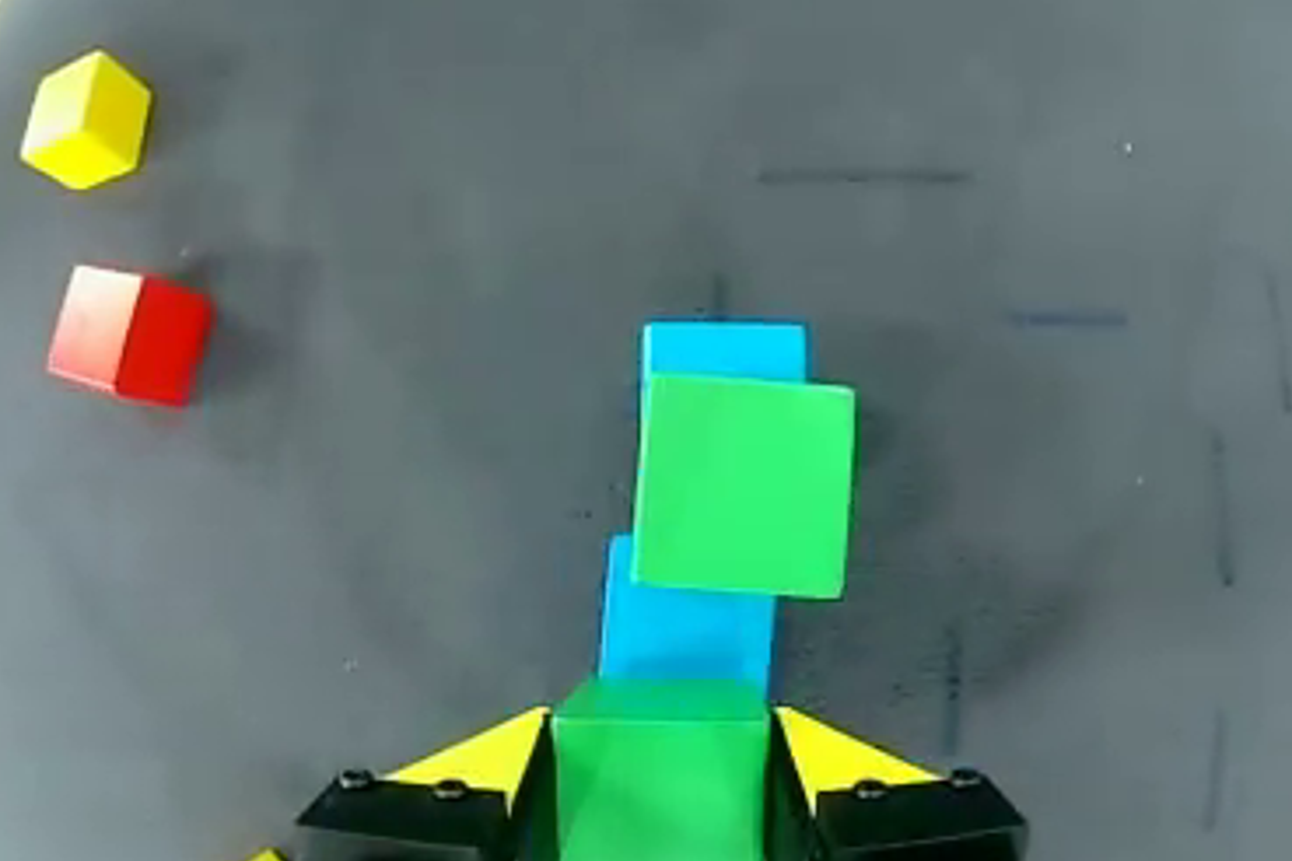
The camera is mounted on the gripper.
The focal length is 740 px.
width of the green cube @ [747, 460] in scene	0.029 metres
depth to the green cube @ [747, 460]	0.101 metres
